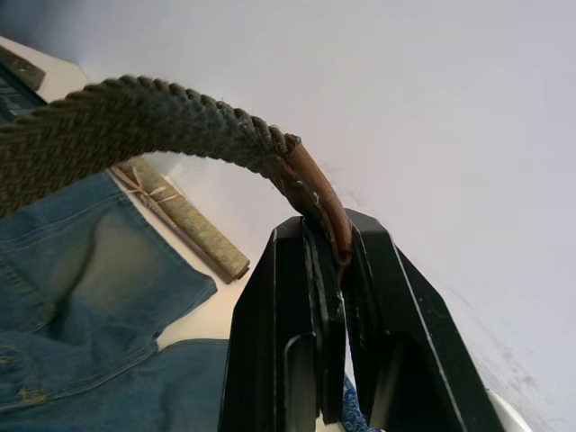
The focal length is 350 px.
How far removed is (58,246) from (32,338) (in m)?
0.129

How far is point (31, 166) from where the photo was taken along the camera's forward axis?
0.073 metres

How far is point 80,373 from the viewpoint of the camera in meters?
0.270

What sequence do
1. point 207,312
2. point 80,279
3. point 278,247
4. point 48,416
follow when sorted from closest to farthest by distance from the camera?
point 278,247
point 48,416
point 80,279
point 207,312

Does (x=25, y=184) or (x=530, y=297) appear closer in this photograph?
(x=25, y=184)

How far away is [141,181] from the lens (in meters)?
0.550

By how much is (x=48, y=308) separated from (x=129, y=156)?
0.979ft

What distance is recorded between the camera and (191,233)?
552 millimetres

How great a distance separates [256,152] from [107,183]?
48.7cm

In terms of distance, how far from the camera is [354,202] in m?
0.596

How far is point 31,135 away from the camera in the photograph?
71 millimetres

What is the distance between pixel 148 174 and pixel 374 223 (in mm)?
545

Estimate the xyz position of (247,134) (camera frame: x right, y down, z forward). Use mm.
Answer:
(-8, -16, 72)

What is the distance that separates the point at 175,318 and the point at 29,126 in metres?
0.368

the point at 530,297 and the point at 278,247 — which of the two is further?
the point at 530,297

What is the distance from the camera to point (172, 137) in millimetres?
73

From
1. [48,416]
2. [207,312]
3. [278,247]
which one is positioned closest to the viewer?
[278,247]

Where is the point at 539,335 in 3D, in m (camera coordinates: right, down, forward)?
(0.377, 0.181, 0.518)

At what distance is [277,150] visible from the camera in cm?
7.2

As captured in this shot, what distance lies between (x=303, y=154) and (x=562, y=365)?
0.640 meters

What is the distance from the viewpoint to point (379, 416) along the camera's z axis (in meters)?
0.065

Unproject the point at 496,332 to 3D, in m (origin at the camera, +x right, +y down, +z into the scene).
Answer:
(0.323, 0.183, 0.537)

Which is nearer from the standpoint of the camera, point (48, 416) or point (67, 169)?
point (67, 169)
